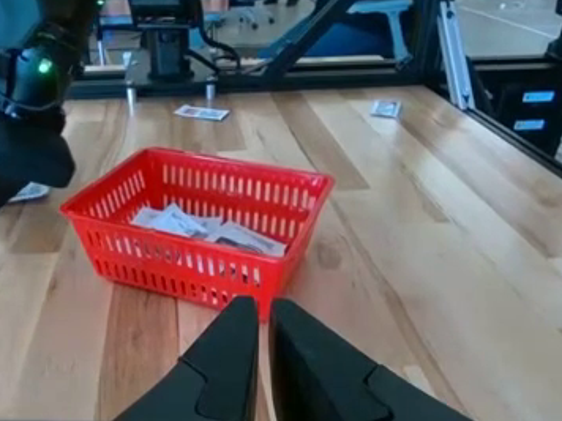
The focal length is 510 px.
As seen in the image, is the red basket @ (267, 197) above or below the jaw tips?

The red basket @ (267, 197) appears above the jaw tips in the image.

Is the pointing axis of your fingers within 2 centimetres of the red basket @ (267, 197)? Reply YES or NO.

NO

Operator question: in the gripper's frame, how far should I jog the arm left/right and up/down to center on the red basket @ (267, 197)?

The gripper should go 2.1 centimetres right and 4.6 centimetres down.

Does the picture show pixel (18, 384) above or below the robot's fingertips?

In the picture, pixel (18, 384) is below the robot's fingertips.

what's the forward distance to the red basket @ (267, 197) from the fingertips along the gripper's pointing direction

26.7 centimetres from the fingertips.

